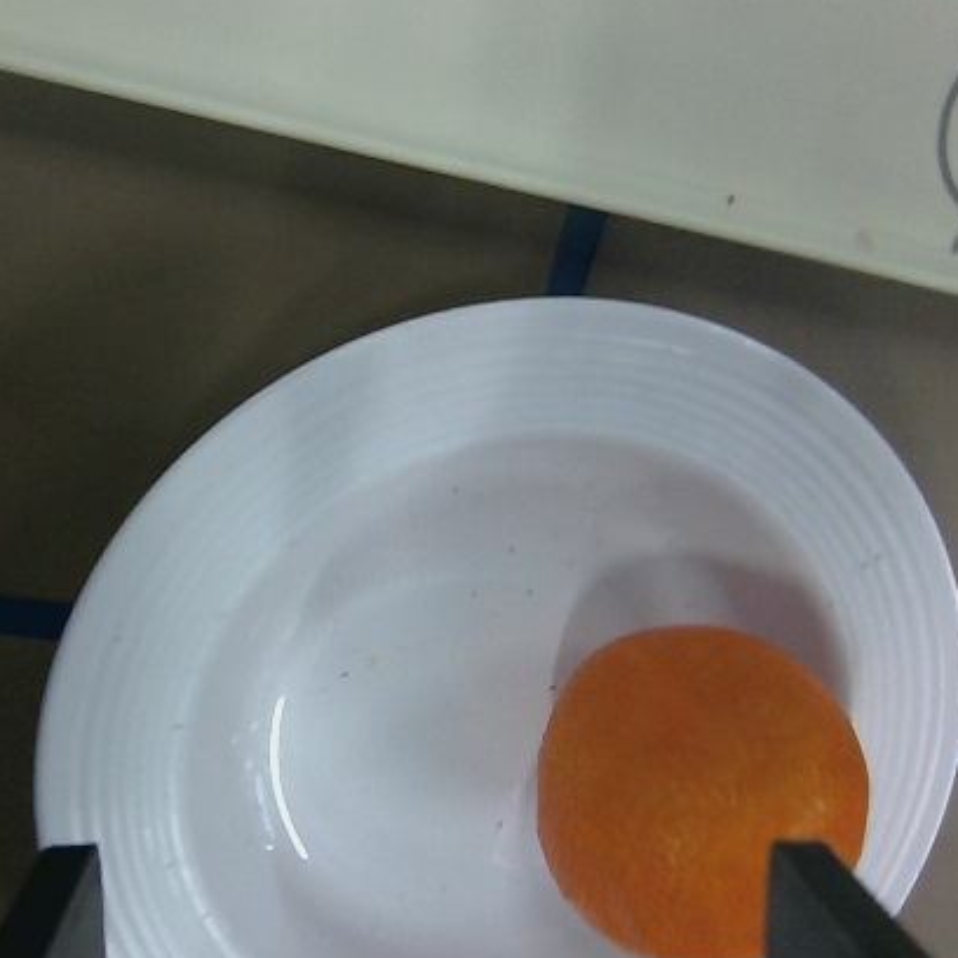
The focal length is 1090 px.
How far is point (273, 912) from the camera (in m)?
0.265
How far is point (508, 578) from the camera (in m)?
0.262
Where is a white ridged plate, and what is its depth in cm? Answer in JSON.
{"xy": [320, 642], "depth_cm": 25.4}
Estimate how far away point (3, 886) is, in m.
0.270
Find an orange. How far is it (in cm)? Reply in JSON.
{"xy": [696, 747], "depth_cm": 21.9}
